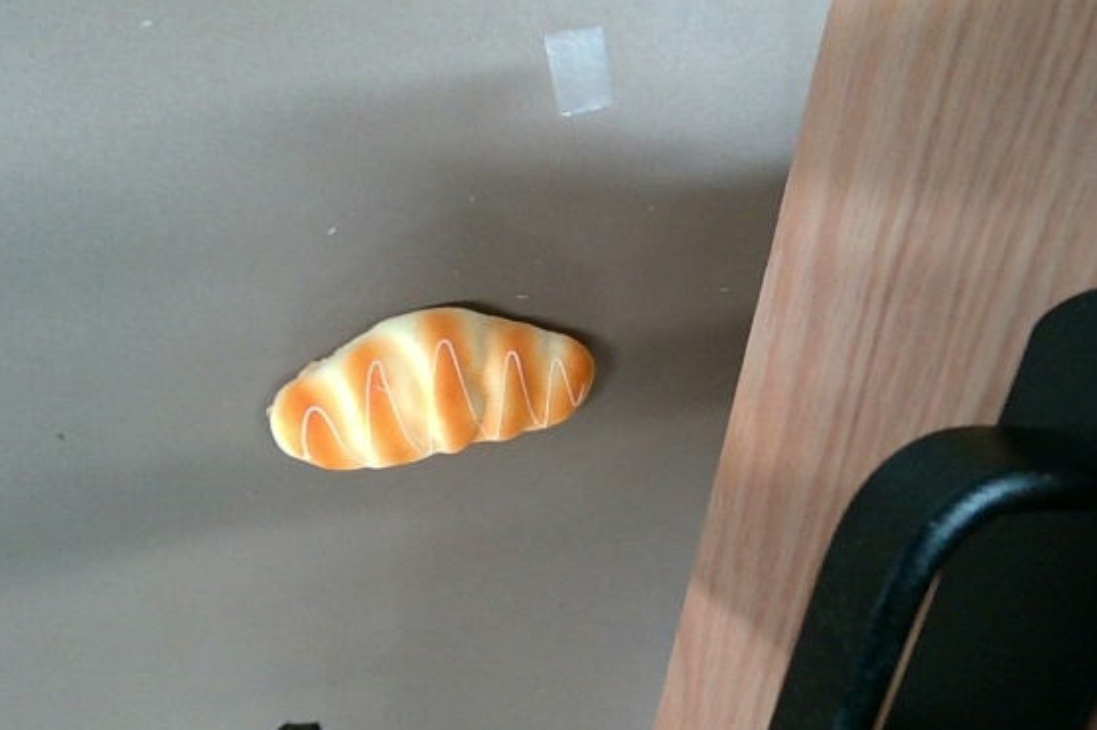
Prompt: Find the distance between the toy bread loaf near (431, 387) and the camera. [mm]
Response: 304 mm

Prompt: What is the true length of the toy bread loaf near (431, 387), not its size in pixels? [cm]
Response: 13.4 cm

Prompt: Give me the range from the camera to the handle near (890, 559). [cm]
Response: 9.9 cm

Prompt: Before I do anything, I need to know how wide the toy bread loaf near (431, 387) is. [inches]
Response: 2.3 in

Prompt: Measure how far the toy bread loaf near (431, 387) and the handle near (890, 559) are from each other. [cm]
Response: 23.4 cm

